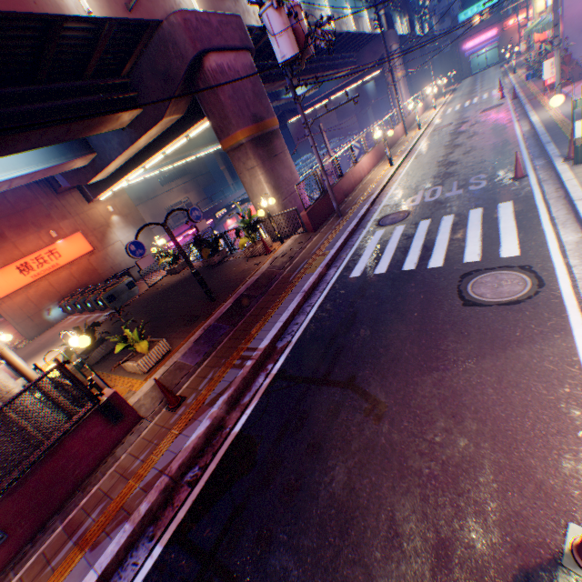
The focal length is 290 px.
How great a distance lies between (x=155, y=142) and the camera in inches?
631

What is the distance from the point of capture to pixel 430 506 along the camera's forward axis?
3.35 metres

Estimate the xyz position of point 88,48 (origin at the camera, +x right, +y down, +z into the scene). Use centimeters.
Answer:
(-723, -866, 1040)

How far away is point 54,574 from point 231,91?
1472 cm

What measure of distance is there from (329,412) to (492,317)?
3.37 meters

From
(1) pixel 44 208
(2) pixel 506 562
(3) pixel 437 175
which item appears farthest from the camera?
(1) pixel 44 208

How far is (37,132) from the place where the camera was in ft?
34.0

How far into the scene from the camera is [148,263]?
9016 millimetres

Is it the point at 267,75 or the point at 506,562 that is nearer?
the point at 506,562

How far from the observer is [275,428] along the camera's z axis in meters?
5.21

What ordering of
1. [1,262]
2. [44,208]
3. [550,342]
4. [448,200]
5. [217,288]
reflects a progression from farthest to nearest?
1. [44,208]
2. [1,262]
3. [217,288]
4. [448,200]
5. [550,342]

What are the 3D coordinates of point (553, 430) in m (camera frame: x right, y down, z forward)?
(3.11, 1.66, 3.45)

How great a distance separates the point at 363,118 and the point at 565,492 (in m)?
57.4

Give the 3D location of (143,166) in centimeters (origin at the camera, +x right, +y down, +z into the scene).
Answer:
(-927, -778, 1825)

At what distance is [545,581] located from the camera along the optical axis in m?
2.56

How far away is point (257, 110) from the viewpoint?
43.4 feet

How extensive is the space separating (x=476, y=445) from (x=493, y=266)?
4.23m

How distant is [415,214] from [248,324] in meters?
7.28

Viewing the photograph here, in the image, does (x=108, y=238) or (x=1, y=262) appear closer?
(x=1, y=262)

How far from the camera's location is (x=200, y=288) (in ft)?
42.7

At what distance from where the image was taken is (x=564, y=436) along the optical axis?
3.36m

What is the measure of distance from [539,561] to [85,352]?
13.0 meters
